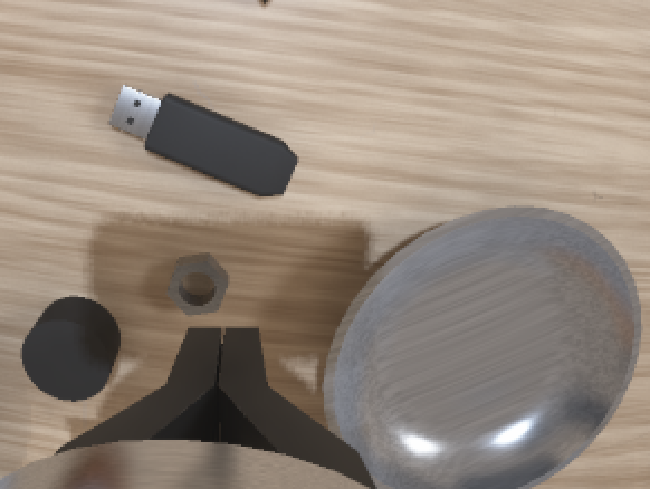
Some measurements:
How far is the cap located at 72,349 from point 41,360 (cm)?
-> 1.1 cm
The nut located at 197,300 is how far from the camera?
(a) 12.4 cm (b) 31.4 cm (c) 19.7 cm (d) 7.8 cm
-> (c)
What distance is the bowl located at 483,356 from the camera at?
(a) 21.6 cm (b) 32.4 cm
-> (a)
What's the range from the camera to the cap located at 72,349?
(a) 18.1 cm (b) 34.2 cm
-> (a)
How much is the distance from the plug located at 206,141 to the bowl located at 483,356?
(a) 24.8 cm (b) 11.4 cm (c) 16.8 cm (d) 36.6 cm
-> (b)
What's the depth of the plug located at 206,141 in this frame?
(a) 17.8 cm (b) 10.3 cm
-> (a)
